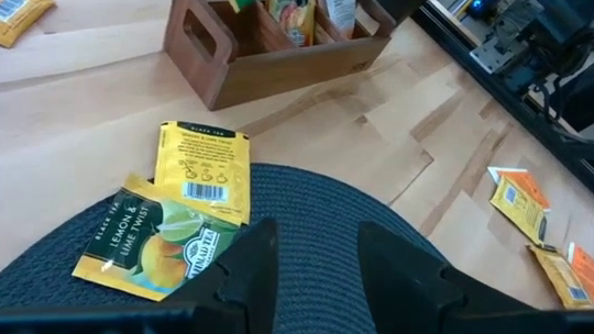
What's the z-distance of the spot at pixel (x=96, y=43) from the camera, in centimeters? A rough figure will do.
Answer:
Roughly 27 centimeters
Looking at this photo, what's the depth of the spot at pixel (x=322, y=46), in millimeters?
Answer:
Roughly 332 millimeters
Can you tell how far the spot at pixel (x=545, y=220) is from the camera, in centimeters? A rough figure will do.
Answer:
Roughly 44 centimeters
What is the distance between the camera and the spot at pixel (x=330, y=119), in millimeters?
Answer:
Roughly 358 millimeters
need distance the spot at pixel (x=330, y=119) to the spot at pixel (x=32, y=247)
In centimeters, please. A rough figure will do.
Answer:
Roughly 26 centimeters
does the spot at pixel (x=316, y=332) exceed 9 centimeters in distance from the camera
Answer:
Yep
